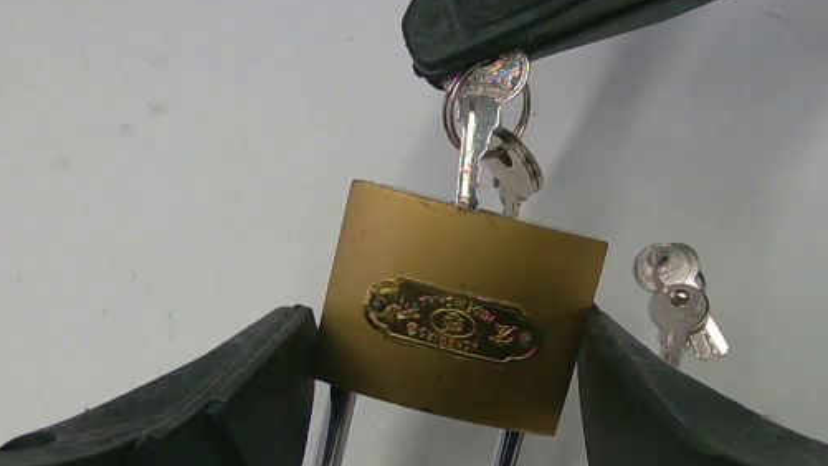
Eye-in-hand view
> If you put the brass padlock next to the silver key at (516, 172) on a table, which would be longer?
the brass padlock
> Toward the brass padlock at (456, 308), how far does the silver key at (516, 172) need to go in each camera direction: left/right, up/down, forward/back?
left: 0.014 metres, down: 0.030 metres and back: 0.014 metres
